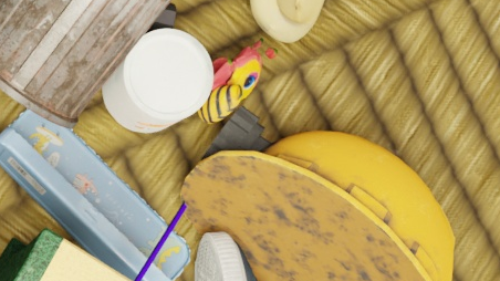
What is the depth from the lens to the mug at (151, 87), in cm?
91.2
